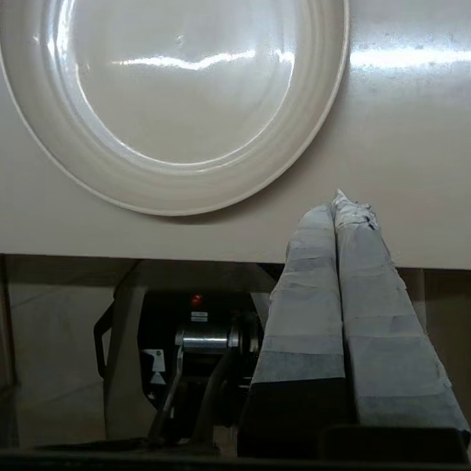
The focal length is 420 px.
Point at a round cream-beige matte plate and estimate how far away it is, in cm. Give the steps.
Position in the image: (174, 92)
Edges: (18, 107), (330, 107)
Apparent size = 330 - 18 = 312 px
Actual size: about 18.3 cm
Depth = focal length * actual size / apparent size = 420 * 18.3 / 312 = 24.6 cm
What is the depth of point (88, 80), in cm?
25.8
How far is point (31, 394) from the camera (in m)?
1.217
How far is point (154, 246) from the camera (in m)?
0.275
